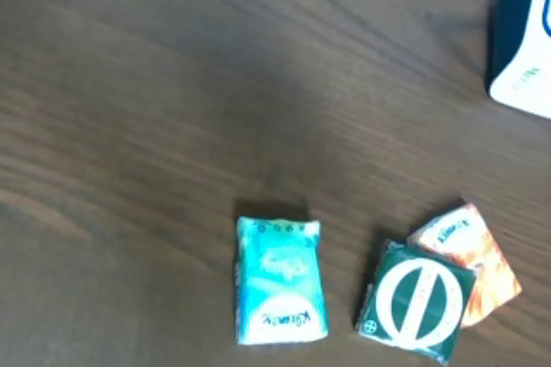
As a shutter curtain closes across the frame starting from the right, which is hidden last, the teal packet @ (281, 300) or the round logo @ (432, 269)?
[1] the round logo
[2] the teal packet
-> 2
For someone opposite the camera, to bring the round logo closer to the teal packet @ (281, 300), should I say move it to your left or right?
[1] right
[2] left
-> 1
